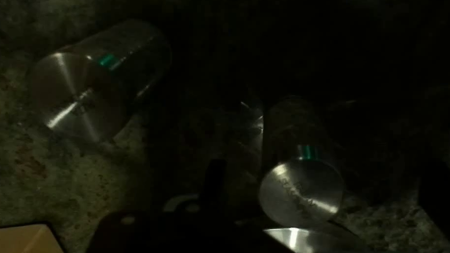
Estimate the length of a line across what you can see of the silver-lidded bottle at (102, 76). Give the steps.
Physical span ≈ 4.7 cm
Opposite edges: (86, 38), (123, 126)
Span in the image = √((123 - 86)² + (126 - 38)²) = 95 px
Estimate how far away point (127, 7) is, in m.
0.23
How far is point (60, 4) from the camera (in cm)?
23.4
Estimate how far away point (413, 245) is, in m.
0.31
